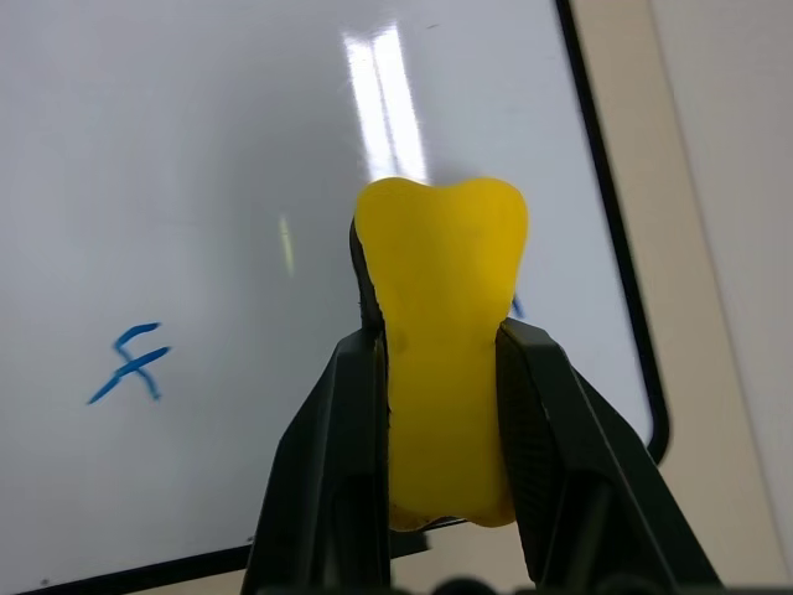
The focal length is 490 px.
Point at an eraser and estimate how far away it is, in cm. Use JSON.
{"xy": [445, 336], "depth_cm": 9.2}
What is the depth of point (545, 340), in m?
0.084
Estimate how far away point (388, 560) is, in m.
0.067
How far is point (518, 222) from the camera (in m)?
0.097
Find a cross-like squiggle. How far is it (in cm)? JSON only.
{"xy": [128, 365], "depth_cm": 13.6}
